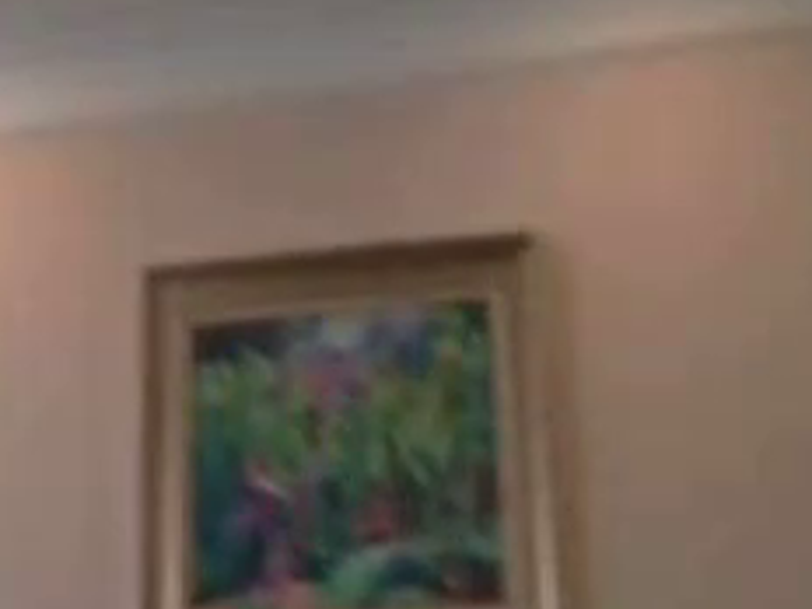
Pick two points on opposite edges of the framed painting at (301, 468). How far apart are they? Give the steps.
Actual size: about 78.3 cm
Edge pixels: (150, 479), (555, 452)
Size in pixels = sqrt((555 - 150)^2 + (479 - 452)^2) = 406 px
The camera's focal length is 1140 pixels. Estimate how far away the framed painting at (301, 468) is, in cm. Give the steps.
Distance = focal length * actual size / size in pixels = 1140 * 78.3 / 406 = 219.9 cm
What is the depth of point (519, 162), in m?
2.321
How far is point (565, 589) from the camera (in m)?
2.118
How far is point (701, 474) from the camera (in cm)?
212.5
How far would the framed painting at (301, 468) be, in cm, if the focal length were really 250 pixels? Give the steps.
Distance = focal length * actual size / size in pixels = 250 * 78.3 / 406 = 48.2 cm
